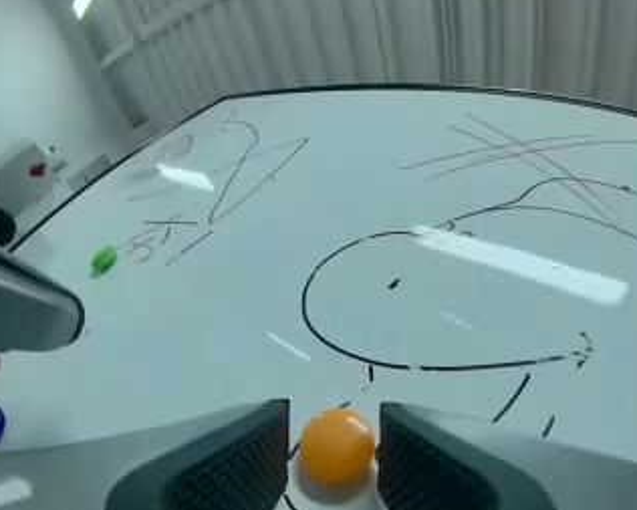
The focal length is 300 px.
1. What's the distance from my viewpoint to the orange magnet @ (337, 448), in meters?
Roughly 0.104 m.
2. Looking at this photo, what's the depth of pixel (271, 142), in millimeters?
361 mm.
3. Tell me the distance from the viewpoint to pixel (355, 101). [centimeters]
40.1 cm.
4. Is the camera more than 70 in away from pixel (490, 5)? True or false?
false
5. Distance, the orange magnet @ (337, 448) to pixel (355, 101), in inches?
16.4 in or so.
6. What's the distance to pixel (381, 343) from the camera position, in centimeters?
About 14.1 cm.
